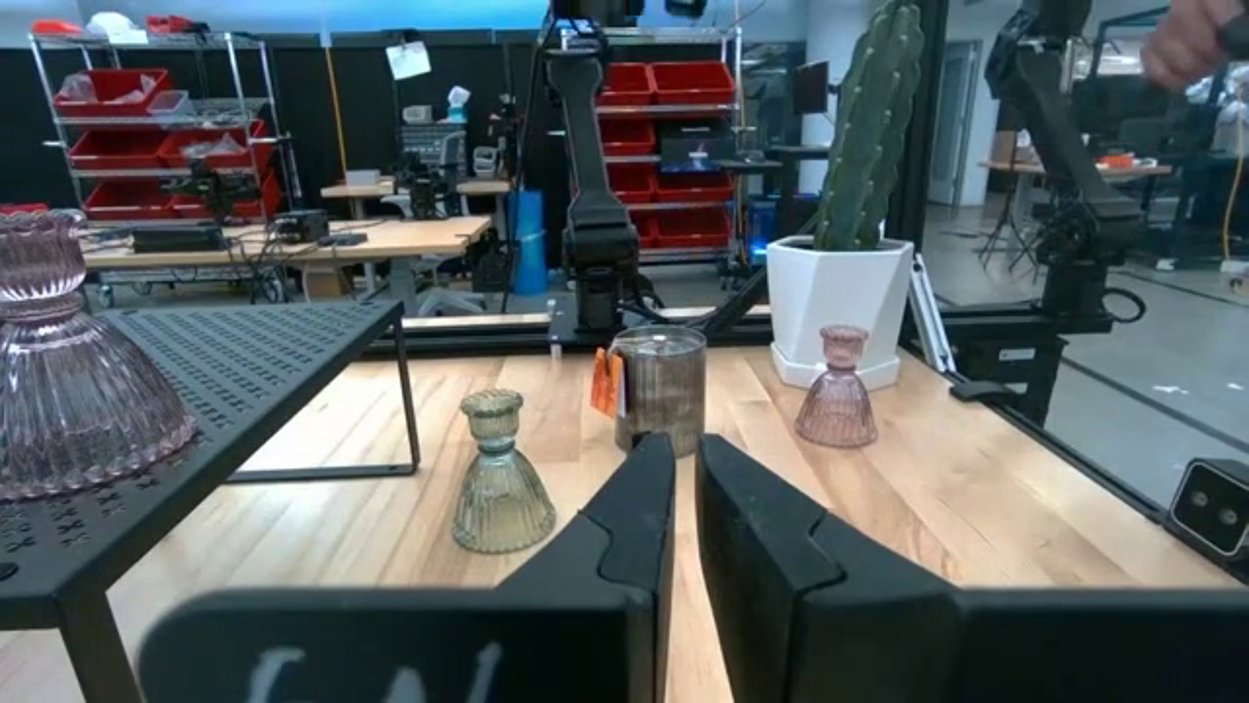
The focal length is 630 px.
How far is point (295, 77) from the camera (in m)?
3.943
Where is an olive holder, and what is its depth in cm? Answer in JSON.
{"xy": [494, 469], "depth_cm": 41.2}
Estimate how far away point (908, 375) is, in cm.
67.2
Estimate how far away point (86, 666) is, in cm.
17.8
